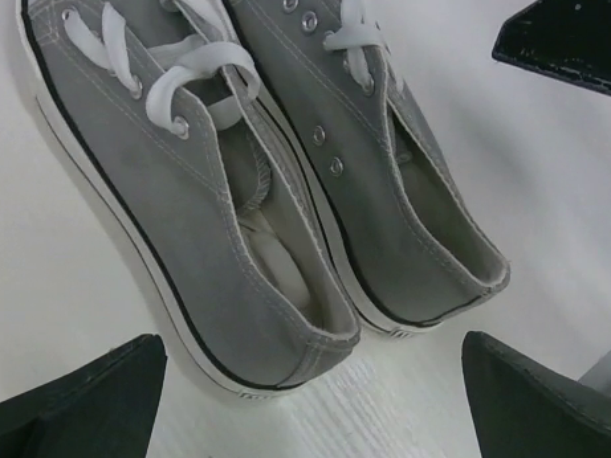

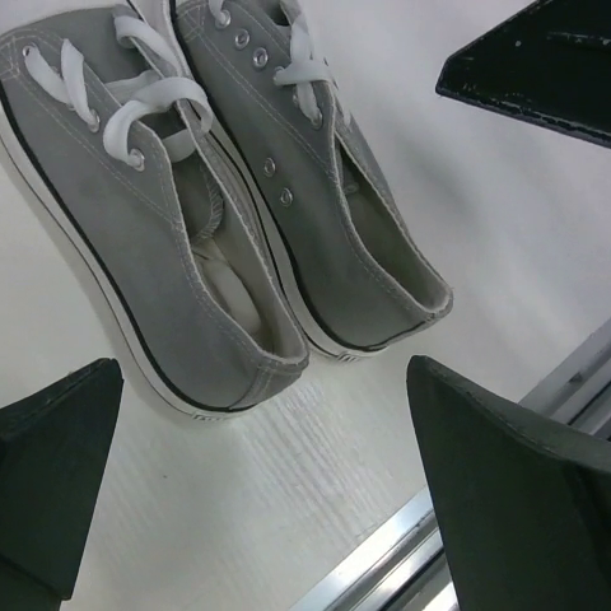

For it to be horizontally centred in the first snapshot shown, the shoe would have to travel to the right.
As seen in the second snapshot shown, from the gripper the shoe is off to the left.
